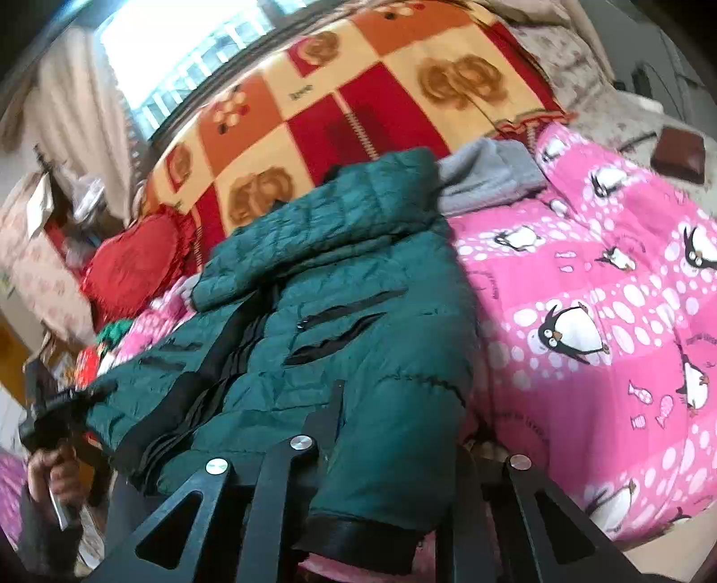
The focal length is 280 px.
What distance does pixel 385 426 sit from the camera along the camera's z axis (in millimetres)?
78

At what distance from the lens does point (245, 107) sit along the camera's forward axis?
504mm

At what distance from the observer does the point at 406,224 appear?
0.31 meters

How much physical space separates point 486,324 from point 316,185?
0.47 m

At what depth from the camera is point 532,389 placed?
148 millimetres

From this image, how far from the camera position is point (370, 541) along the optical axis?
5.0 centimetres

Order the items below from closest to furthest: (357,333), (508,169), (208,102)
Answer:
(357,333) < (508,169) < (208,102)

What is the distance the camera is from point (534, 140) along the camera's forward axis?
31.9 centimetres

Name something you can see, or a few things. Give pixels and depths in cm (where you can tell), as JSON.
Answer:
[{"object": "jacket", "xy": [340, 314], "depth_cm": 24.8}, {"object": "brown wallet", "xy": [681, 154]}, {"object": "quilt", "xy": [604, 314]}]

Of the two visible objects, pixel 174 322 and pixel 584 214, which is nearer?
pixel 584 214

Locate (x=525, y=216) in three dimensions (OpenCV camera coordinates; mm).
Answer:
(208, -128, 286)

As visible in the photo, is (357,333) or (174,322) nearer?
(357,333)

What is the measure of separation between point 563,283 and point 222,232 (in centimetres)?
71.5

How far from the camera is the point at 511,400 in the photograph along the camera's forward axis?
15.1cm

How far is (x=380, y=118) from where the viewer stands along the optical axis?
442 mm

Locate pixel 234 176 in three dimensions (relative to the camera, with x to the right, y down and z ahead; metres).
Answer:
(-0.316, -0.354, 0.576)

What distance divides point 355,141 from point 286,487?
0.57 metres

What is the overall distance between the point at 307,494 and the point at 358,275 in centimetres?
24.0
